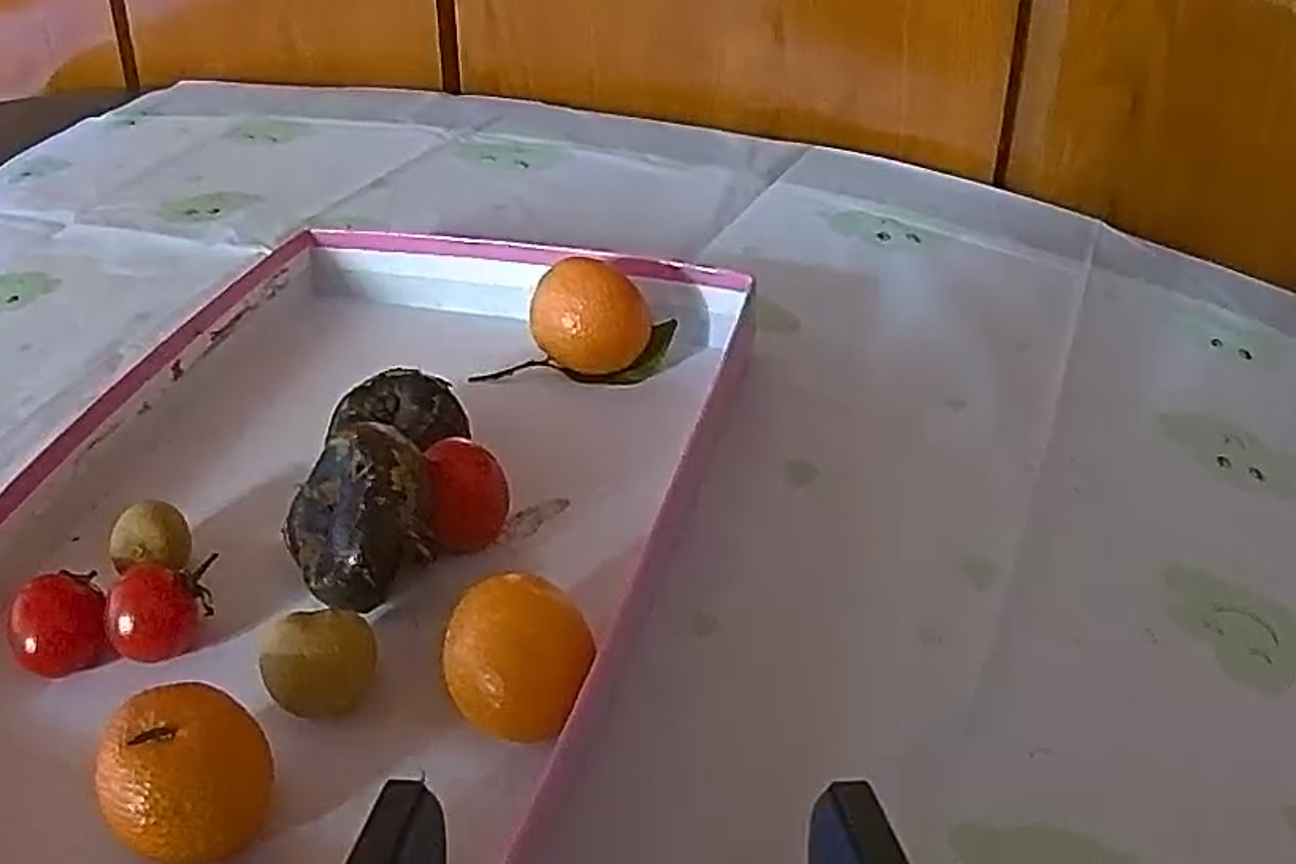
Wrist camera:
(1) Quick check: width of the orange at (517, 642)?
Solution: approximately 3.2cm
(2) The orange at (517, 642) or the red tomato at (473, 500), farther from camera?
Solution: the red tomato
